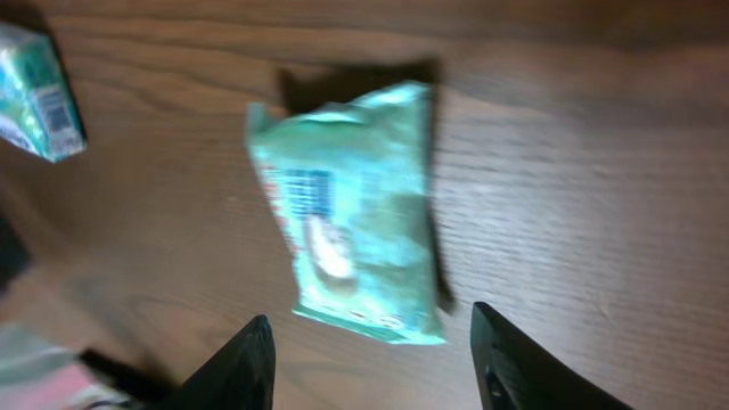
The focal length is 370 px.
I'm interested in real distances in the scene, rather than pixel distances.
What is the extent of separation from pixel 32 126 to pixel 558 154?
28.6cm

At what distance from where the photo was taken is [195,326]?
1.116 feet

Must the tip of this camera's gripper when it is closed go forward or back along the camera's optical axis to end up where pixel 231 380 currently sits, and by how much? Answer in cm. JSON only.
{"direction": "back", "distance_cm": 2.7}

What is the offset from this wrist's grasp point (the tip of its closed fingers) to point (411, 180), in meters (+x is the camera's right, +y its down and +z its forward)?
(0.019, -0.043, 0.042)

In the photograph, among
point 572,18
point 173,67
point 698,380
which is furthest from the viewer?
point 173,67

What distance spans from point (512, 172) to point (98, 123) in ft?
0.827

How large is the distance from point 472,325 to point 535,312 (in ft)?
0.287

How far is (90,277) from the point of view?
0.397 m

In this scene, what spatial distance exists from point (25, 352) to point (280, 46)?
1051 mm

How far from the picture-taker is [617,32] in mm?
102

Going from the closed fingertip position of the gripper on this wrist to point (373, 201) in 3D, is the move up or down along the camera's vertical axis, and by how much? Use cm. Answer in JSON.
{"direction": "up", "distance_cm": 3.6}

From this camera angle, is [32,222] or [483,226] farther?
[32,222]

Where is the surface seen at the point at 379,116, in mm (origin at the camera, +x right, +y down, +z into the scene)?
(6, -30, 129)

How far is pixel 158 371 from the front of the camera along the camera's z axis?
471 millimetres

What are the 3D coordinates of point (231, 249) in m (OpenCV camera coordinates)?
(-0.086, 0.031, 0.246)

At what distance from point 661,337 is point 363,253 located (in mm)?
120

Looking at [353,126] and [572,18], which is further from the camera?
[353,126]

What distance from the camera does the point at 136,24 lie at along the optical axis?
180mm

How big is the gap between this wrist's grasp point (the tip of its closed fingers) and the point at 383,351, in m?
0.147

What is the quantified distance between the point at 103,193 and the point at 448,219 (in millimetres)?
271

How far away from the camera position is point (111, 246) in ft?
1.085

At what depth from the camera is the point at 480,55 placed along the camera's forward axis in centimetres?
12.0

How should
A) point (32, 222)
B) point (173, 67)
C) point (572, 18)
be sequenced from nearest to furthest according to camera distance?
point (572, 18) < point (173, 67) < point (32, 222)

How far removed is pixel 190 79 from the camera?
0.597 feet

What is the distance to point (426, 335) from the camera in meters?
0.168

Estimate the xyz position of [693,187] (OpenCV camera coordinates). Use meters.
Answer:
(0.102, -0.005, 0.113)

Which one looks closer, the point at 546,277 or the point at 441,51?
the point at 441,51
